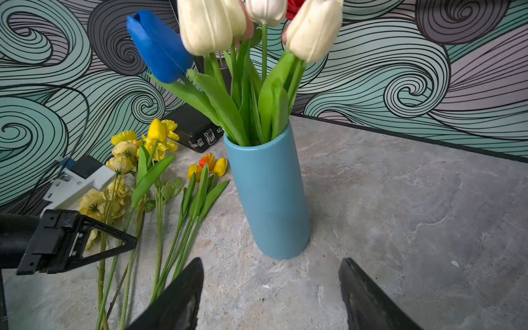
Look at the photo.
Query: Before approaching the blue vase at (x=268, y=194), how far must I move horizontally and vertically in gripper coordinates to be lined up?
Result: Left by 0.2 centimetres and down by 3.6 centimetres.
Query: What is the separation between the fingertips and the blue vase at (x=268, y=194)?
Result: 11.9 centimetres.
